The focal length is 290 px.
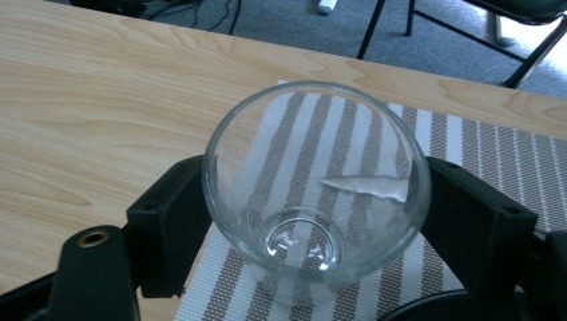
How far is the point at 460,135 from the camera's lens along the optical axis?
0.217 meters

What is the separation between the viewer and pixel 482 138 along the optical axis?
0.215 metres

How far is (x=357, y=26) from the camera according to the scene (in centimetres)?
129.0

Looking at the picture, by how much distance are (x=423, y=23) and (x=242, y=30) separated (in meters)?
0.806

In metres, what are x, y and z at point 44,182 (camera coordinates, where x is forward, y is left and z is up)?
(0.204, 0.169, -0.016)

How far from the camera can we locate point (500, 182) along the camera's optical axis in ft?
0.643

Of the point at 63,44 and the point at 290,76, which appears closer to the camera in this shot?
the point at 290,76

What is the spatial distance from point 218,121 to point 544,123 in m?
0.253

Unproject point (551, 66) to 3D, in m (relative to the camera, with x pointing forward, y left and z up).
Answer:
(1.159, -1.076, 0.377)

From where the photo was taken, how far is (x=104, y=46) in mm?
282

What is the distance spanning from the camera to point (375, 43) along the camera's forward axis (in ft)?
4.034

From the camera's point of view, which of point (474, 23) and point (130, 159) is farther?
point (474, 23)

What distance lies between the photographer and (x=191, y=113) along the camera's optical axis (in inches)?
9.24

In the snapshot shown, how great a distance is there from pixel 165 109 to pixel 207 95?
0.036 metres

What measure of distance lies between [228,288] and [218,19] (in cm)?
139.6

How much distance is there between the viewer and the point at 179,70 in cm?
26.1

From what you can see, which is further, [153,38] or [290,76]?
[153,38]

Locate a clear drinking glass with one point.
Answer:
(314, 186)

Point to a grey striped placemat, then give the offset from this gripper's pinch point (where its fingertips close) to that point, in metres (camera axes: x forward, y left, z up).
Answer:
[468,146], offset (0.100, -0.127, 0.017)
